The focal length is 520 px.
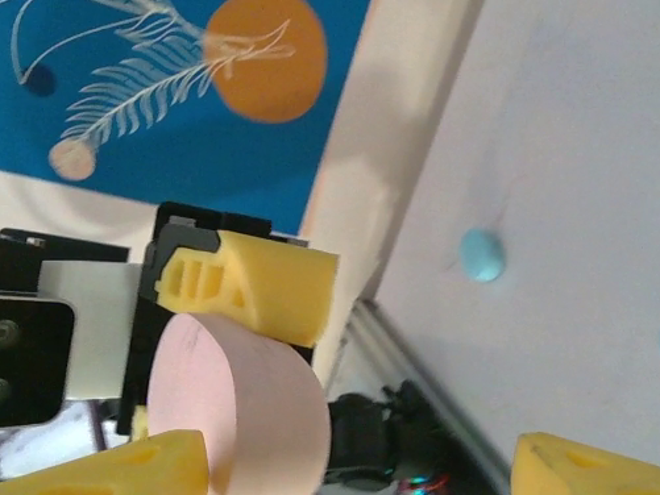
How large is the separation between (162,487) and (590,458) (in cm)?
6.4

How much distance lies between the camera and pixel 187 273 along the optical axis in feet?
0.489

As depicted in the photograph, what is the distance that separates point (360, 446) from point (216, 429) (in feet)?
1.355

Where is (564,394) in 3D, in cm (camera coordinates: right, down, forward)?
(19.8, 12.4, 42.1)

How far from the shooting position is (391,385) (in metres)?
0.674

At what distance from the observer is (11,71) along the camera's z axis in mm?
606

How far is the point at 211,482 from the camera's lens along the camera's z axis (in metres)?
0.097

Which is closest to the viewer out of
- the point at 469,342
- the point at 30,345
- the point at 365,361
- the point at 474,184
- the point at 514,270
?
the point at 30,345

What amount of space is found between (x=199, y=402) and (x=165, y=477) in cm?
3.4

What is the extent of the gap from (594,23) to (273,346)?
510mm

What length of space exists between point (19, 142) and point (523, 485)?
0.698 meters

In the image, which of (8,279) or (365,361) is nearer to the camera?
(8,279)

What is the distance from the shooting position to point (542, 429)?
0.435 m

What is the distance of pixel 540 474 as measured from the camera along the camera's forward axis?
0.254 feet

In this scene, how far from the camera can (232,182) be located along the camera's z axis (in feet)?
2.348

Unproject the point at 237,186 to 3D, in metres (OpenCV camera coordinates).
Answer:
(-0.126, -0.083, 0.719)

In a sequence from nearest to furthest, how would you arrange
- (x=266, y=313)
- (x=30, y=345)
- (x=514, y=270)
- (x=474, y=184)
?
1. (x=266, y=313)
2. (x=30, y=345)
3. (x=514, y=270)
4. (x=474, y=184)

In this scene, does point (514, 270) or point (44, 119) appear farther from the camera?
point (44, 119)

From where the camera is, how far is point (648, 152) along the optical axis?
398 mm

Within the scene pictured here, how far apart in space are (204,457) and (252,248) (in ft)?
0.179

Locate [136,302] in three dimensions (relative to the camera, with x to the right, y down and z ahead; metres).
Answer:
(-0.068, 0.020, 0.185)

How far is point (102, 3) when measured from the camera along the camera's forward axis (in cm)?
60.8

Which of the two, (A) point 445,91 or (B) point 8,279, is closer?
(B) point 8,279
